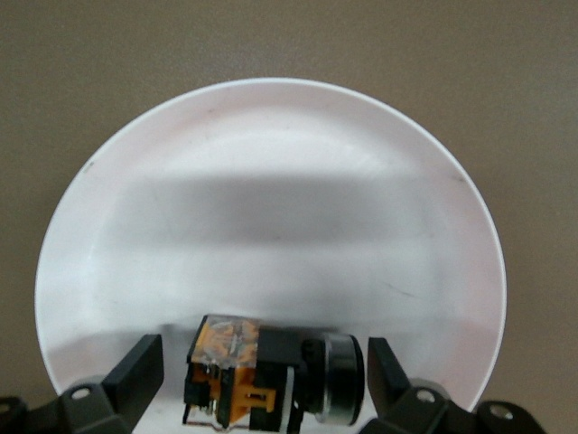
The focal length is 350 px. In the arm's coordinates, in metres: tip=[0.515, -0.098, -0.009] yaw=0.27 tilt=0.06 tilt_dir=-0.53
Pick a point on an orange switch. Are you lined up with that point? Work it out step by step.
Orange switch: pixel (271, 371)
Where the gripper would land: (268, 345)
Error right in the picture ≈ 0.001 m
Error up in the picture ≈ 0.009 m (as if seen from straight overhead; perspective puts the point's pixel below the landing spot)
Picture right, in the arm's axes = (cos(yaw), sin(yaw)) = (cos(0.27), sin(0.27)) = (0.964, 0.267)
Picture up, in the arm's axes = (-sin(yaw), cos(yaw)) = (-0.267, 0.964)
Move = error right × picture right + error up × picture up = 0.001 × (0.964, 0.267) + 0.009 × (-0.267, 0.964) = (-0.001, 0.009) m
New position = tip + move = (0.515, -0.098) + (-0.001, 0.009) = (0.514, -0.089) m
Distance to move = √((-0.001)² + 0.009²) = 0.009 m
Lined up (within 0.02 m)? 0.009 < 0.02, so yes
